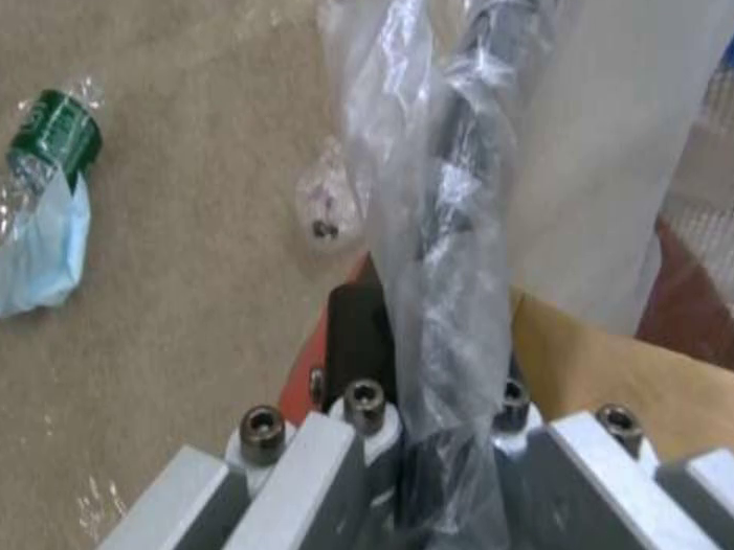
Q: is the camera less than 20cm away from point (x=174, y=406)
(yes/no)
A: no
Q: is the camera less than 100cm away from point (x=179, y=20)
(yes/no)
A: yes
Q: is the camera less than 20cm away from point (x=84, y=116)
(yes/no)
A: no
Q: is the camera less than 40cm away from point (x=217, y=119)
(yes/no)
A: no
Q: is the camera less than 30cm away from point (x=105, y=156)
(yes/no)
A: no
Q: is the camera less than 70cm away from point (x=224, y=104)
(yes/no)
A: yes
